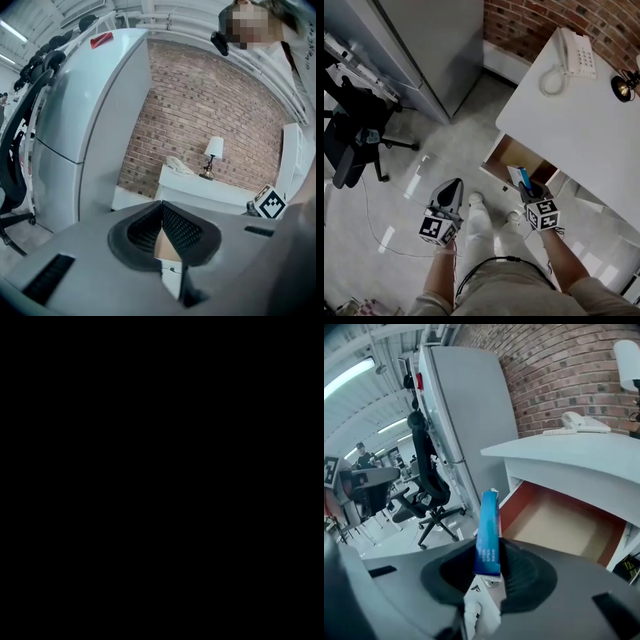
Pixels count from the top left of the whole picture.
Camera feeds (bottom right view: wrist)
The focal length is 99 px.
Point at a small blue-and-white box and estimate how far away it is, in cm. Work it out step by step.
Location: (489, 530)
Edge pixels: (477, 536), (500, 535)
Size in the image = sqrt((500 - 477)^2 + (536 - 535)^2) = 23 px
True size: about 2.4 cm
Distance = focal length * true size / size in the image = 99 * 2.4 / 23 = 10.3 cm
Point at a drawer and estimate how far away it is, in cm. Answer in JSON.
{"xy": [569, 520], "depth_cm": 23.3}
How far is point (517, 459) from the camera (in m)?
0.221
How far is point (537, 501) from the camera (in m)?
0.332
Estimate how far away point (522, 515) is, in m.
0.338
